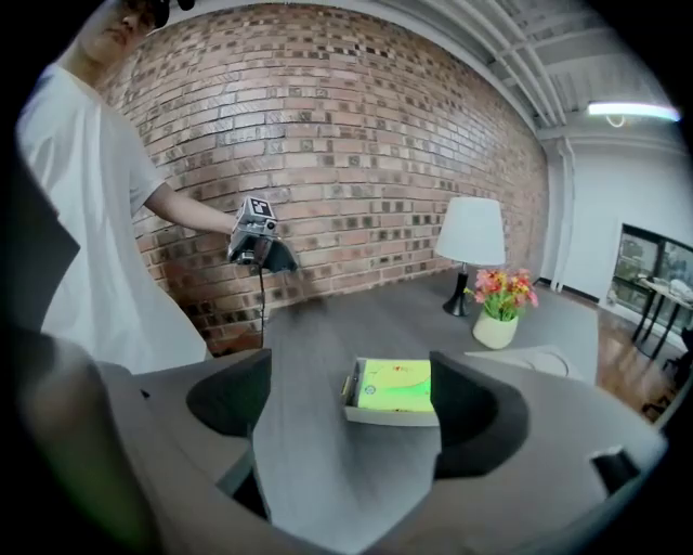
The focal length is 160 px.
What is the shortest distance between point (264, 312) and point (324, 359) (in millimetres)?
383

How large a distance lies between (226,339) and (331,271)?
0.561m

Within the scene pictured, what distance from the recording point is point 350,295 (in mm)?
695

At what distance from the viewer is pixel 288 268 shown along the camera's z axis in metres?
0.367

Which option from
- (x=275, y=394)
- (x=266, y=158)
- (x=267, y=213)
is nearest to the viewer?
(x=275, y=394)

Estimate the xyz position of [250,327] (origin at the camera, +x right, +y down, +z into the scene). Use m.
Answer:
(-0.416, 0.225, 0.622)

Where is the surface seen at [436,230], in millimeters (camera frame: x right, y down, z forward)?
(472, -238, 787)

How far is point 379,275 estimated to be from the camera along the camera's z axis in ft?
2.449

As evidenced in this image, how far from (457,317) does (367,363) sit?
37.5 cm

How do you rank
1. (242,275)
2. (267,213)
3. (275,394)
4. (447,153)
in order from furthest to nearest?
(447,153) → (242,275) → (267,213) → (275,394)

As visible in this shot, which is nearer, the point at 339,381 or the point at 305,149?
the point at 339,381

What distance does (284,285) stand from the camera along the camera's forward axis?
0.622m

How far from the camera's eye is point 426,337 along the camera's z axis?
40.4 cm

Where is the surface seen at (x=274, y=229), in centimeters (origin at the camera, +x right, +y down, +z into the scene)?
(-17.3, -10.9, 36.0)

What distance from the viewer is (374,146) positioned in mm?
569

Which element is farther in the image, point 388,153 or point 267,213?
point 388,153

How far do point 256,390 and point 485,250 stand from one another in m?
0.498

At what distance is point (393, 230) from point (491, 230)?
0.415 metres

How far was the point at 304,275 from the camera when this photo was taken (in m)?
0.637

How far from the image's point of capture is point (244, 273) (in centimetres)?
55.9

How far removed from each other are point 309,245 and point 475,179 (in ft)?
3.606

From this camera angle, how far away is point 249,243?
1.088 feet

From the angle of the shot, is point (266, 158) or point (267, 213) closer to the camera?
point (267, 213)
